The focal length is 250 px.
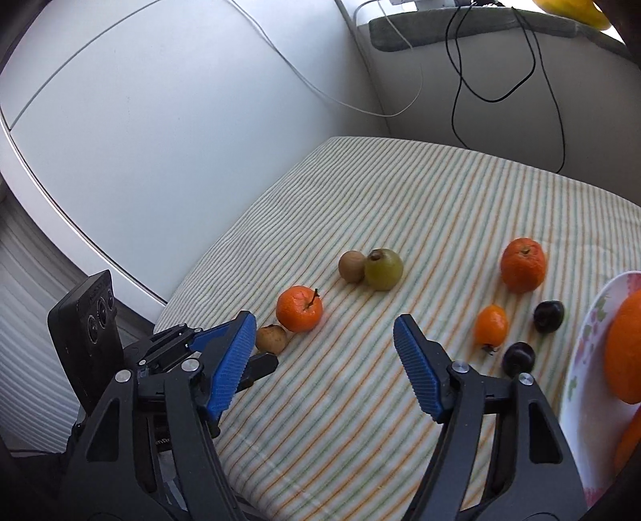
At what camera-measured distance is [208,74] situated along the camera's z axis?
10.26 inches

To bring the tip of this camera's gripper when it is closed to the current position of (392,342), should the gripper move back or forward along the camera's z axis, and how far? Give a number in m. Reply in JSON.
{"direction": "forward", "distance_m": 0.034}

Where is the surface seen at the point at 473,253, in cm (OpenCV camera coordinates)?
(12.5, -0.1, 17.8)

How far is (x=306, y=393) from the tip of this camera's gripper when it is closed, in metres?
0.07

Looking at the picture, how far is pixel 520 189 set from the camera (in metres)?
0.19

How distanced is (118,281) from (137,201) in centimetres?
12.0

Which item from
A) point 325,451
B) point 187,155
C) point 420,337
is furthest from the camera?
point 187,155

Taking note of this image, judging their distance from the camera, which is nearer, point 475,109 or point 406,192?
point 406,192

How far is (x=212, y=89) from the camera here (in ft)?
0.90

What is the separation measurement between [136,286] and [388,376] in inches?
13.98

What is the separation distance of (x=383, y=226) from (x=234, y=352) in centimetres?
19.2

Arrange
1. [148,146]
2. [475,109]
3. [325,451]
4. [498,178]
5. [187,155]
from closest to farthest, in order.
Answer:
[325,451], [498,178], [148,146], [187,155], [475,109]

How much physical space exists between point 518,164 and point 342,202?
0.23 metres

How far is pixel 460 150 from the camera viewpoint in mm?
259

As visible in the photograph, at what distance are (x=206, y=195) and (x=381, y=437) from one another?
0.36 meters

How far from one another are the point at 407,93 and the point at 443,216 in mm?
383

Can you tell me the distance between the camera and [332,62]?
0.39 m

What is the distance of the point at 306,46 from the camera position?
1.105 feet

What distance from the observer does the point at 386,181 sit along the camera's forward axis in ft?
0.92

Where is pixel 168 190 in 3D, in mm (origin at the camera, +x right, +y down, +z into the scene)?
(-217, -89, 292)

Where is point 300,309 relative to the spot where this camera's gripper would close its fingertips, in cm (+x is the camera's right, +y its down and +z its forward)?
(-1.7, 0.5, 5.3)

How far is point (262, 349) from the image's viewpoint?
0.19 m

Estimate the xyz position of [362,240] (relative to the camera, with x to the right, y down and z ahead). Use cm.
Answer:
(3.9, -1.3, 23.8)

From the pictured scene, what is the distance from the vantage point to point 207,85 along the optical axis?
26.8 centimetres

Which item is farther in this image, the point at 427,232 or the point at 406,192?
the point at 406,192

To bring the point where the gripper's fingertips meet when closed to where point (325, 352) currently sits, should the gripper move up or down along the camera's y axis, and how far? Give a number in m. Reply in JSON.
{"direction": "down", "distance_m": 0.039}

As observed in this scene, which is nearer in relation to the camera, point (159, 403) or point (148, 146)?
point (159, 403)
